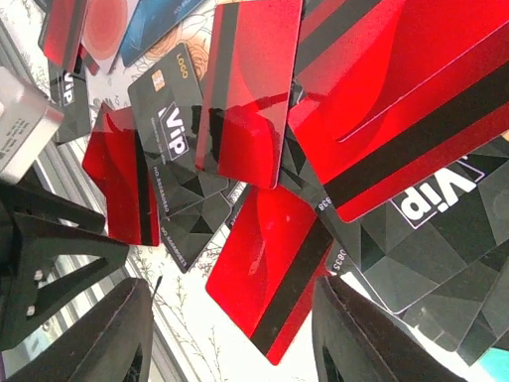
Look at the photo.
Query: If this were one lens of a stereo pair, which would show the smaller disparity between left and right images: the black Vip card near (164, 91) or the large red card near (395, 47)?
Result: The black Vip card
Query: A gripper starting at the camera moves straight at a fixed speed. Which of the black Vip card near (164, 91) or the large red card near (395, 47) takes more time to reach?
Result: The black Vip card
Query: A puck slides from the black Vip card near (164, 91) horizontally toward the right border of the image. Will it go over the image's central vertical line?
Result: Yes
Query: Sliding the large red card near (395, 47) straight sideways in the image until it meets the black Vip card near (164, 91), which direction would it travel: left or right?
Result: Left
